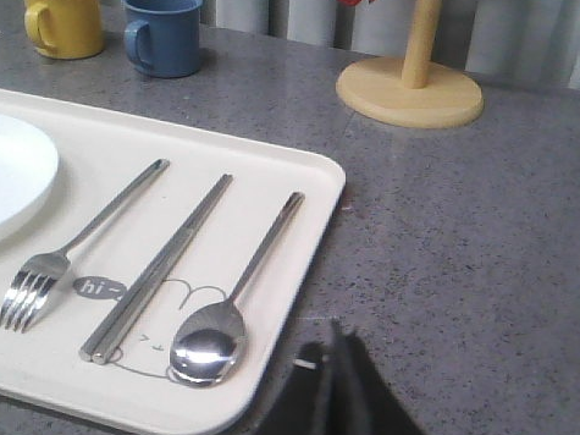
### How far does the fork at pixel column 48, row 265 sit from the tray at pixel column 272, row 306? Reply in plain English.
Straight-line distance, the tray at pixel column 272, row 306 to the fork at pixel column 48, row 265: 0.129 m.

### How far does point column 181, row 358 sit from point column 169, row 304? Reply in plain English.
Straight-line distance, point column 169, row 304 to point column 181, row 358: 0.048 m.

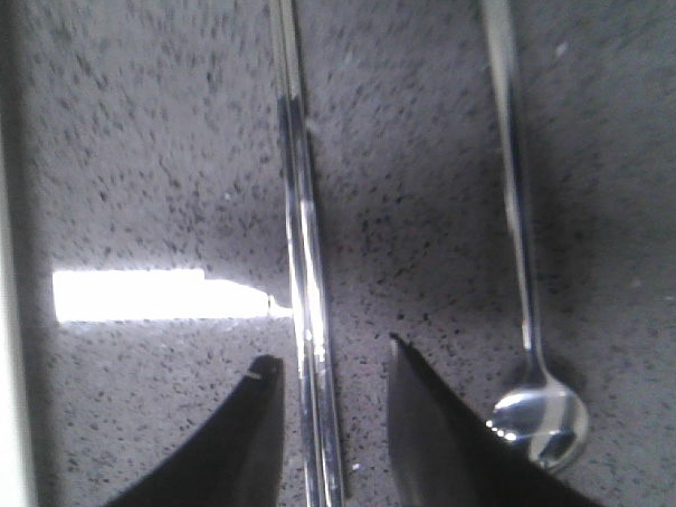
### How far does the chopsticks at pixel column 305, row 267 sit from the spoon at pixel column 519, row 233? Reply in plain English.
Straight-line distance, the spoon at pixel column 519, row 233 to the chopsticks at pixel column 305, row 267: 0.074 m.

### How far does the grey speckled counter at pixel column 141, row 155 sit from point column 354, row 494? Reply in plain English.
Straight-line distance, point column 354, row 494 to the grey speckled counter at pixel column 141, row 155: 0.143 m.

